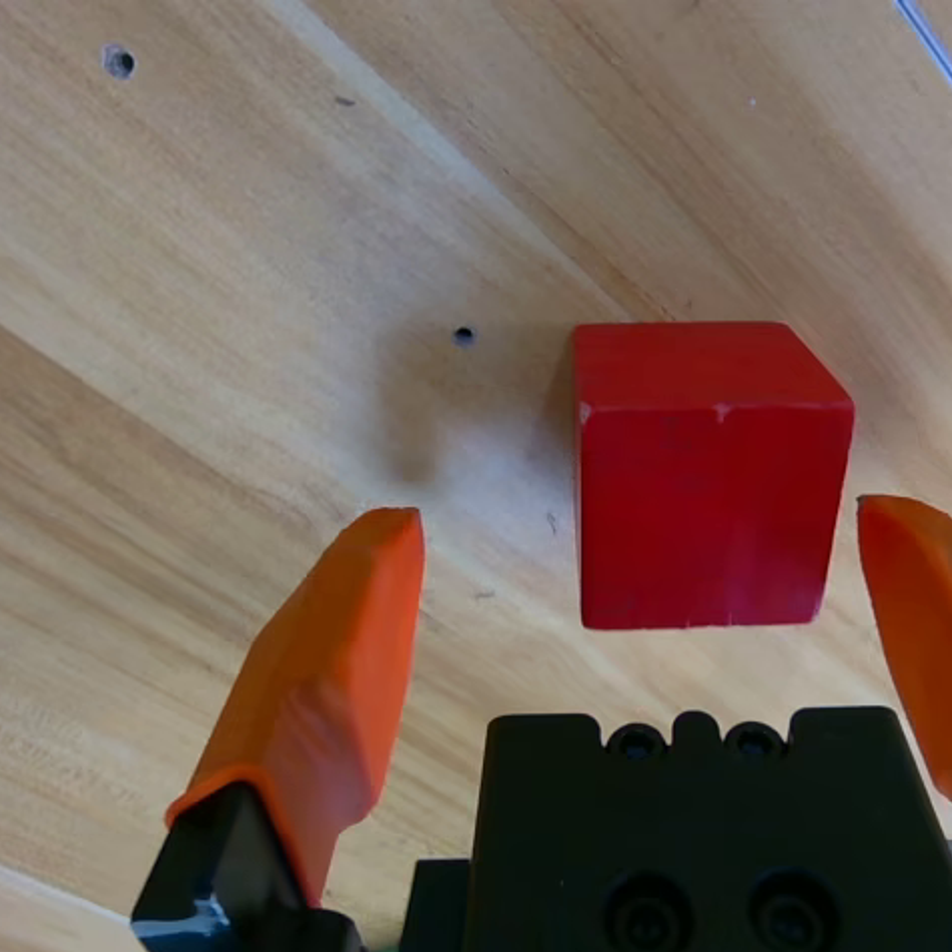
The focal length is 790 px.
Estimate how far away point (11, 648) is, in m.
0.173
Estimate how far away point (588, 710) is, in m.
0.192
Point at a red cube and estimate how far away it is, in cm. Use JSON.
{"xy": [712, 425], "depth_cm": 11.2}
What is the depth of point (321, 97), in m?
0.125
